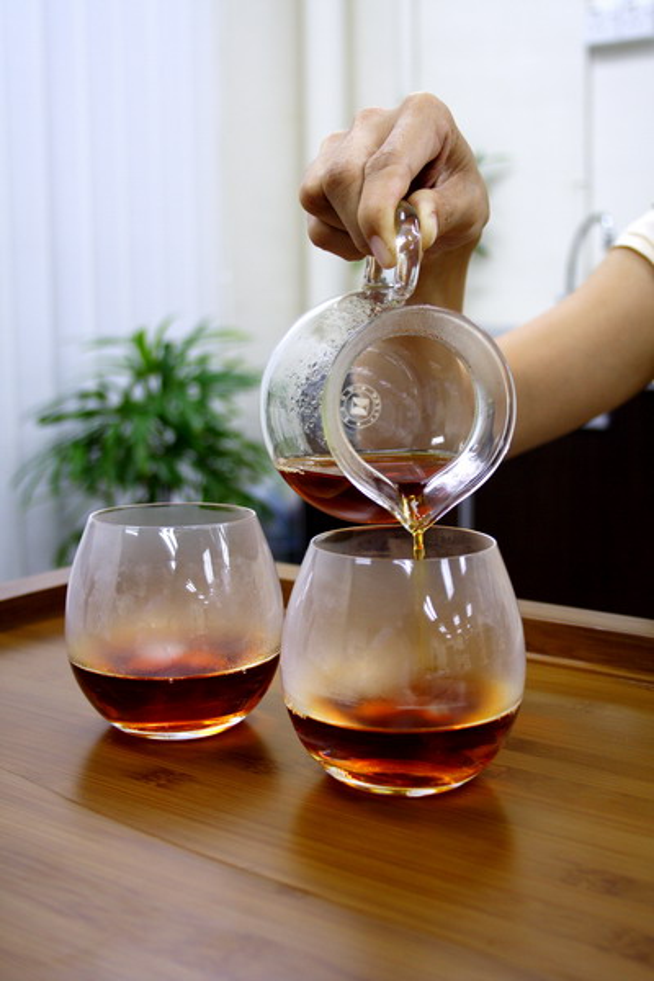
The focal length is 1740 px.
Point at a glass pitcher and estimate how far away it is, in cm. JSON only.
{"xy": [386, 399], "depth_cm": 79.0}
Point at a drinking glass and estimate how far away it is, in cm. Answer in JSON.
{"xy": [403, 656], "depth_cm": 64.9}
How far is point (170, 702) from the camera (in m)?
0.724
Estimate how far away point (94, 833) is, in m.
0.657
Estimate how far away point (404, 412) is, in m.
0.793
